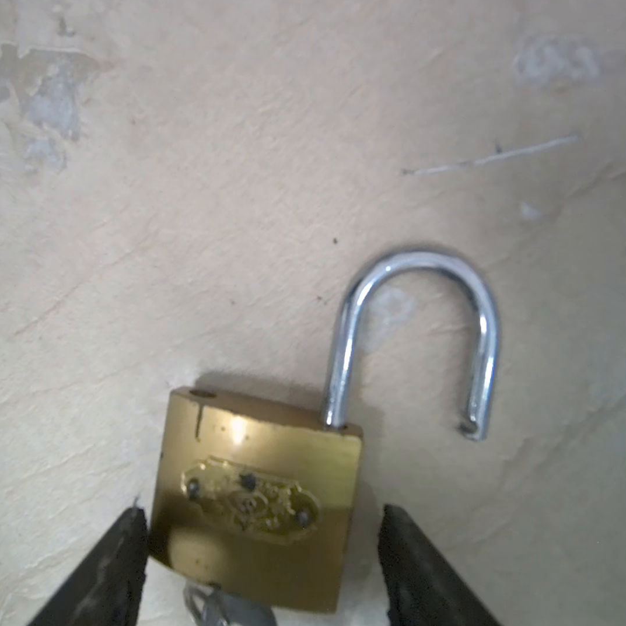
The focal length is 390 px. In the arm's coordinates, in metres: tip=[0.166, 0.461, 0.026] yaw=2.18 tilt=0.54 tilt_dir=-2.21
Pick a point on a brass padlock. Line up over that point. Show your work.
Brass padlock: pixel (256, 493)
Going straight down, the gripper lands at: (259, 536)
Offset right in the image ≈ 0.001 m
Offset up in the image ≈ 0.012 m
Image right, in the arm's axes = (cos(yaw), sin(yaw)) = (cos(2.18), sin(2.18)) = (-0.572, 0.820)
Image up, in the arm's axes = (-sin(yaw), cos(yaw)) = (-0.820, -0.572)
Move = offset right * image right + offset up * image up = 0.001 * (-0.572, 0.820) + 0.012 * (-0.820, -0.572) = (-0.010, -0.006) m
Target = tip + move = (0.166, 0.461) + (-0.010, -0.006) = (0.156, 0.455) m
Distance to move = sqrt((-0.010)^2 + (-0.006)^2) = 0.012 m
Lined up before the move (within 0.02 m)? 0.012 < 0.02, so yes
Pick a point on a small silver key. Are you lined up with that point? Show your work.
Small silver key: pixel (231, 624)
Going straight down, the gripper lands at: (259, 536)
Offset right in the image ≈ -0.007 m
Offset up in the image ≈ -0.023 m
Image right, in the arm's axes = (cos(yaw), sin(yaw)) = (cos(2.18), sin(2.18)) = (-0.572, 0.820)
Image up, in the arm's axes = (-sin(yaw), cos(yaw)) = (-0.820, -0.572)
Move = offset right * image right + offset up * image up = -0.007 * (-0.572, 0.820) + (-0.023) * (-0.820, -0.572) = (0.023, 0.007) m
Target = tip + move = (0.166, 0.461) + (0.023, 0.007) = (0.189, 0.468) m
Distance to move = sqrt(0.023^2 + 0.007^2) = 0.024 m
Lined up (within 0.02 m)? 0.024 >= 0.02, so no
